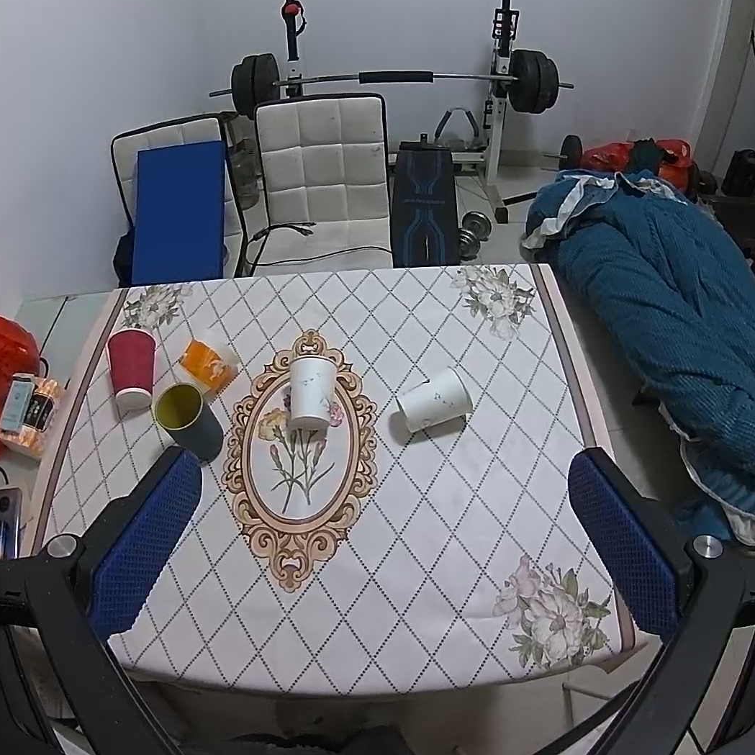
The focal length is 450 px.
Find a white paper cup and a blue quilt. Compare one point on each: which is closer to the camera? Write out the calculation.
White paper cup: pixel (437, 401), depth: about 56.7 cm
Blue quilt: pixel (753, 398), depth: about 87.4 cm
Comparison: 56.7 < 87.4
Closer: white paper cup
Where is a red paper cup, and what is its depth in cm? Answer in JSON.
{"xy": [133, 345], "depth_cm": 62.0}
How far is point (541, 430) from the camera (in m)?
0.59
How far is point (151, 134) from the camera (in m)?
1.15
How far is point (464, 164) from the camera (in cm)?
235.9
